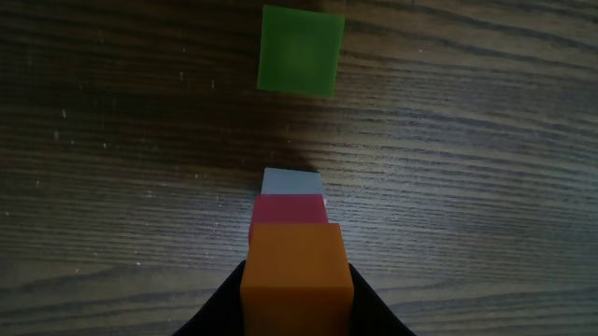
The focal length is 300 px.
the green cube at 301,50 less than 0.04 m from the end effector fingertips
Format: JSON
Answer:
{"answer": false}
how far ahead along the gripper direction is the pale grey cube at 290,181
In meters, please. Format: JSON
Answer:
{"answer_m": 0.047}
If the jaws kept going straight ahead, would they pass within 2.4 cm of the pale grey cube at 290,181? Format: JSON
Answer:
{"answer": true}
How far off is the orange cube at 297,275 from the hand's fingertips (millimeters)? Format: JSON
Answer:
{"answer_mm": 22}
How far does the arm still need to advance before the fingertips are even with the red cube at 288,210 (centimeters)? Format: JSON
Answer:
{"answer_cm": 2.0}
